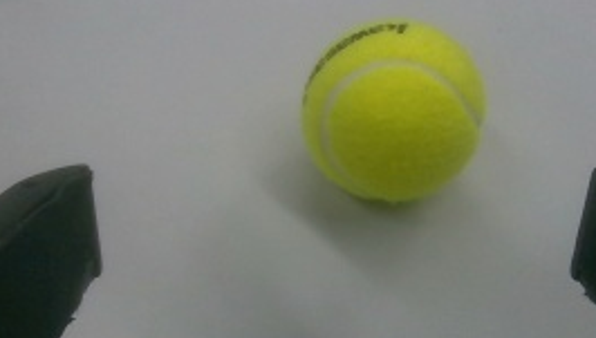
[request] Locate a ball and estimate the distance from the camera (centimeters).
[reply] 393,108, 15.6 cm
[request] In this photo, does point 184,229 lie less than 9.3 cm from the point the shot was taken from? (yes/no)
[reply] No.
